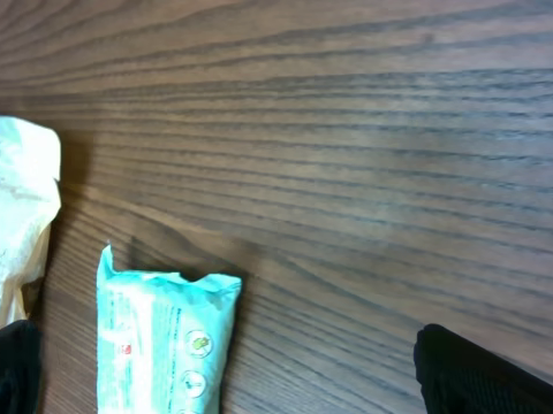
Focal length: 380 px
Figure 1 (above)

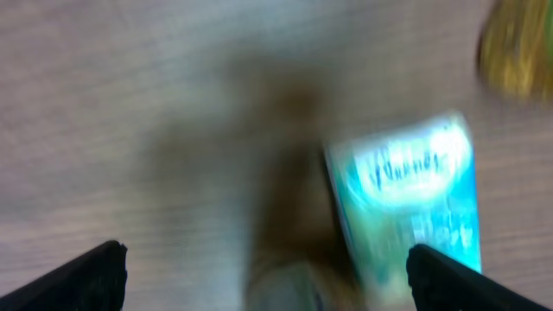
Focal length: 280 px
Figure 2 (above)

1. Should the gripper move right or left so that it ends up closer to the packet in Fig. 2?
right
